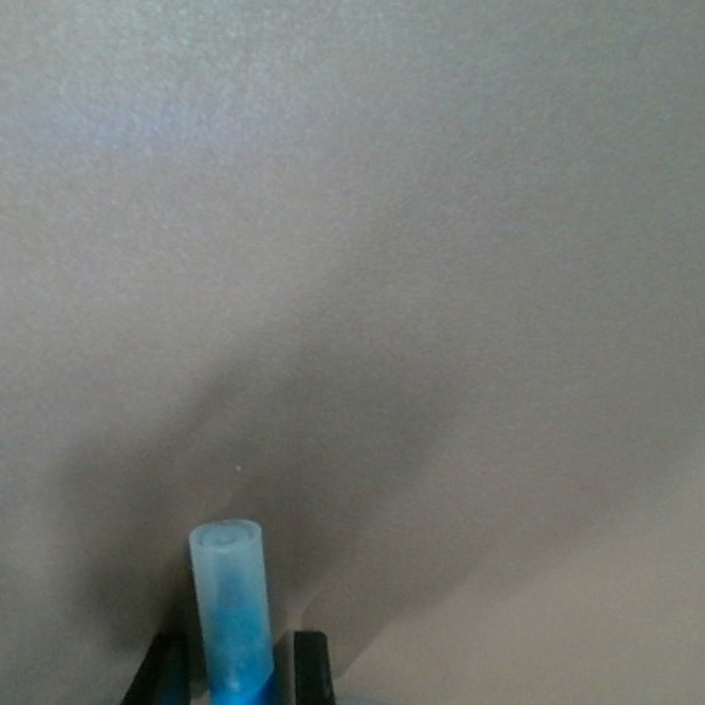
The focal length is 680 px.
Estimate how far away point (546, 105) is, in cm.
13.1
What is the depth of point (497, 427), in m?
0.15
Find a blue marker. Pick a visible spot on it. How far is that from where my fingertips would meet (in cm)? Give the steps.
Where the fingertips would meet: pixel (239, 669), depth ≈ 16.4 cm
Blue marker: pixel (228, 550), depth ≈ 13.5 cm
Forward = object depth - fingertip depth = 13.5 - 16.4 = -2.9 cm
Right of the fingertips ≈ 0.0 cm
Down from the fingertips ≈ -3.4 cm
Straight-line distance = √(forward² + right² + down²) = √((-2.9)² + 0.0² + (-3.4)²) = 4.5 cm
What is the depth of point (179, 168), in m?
0.12
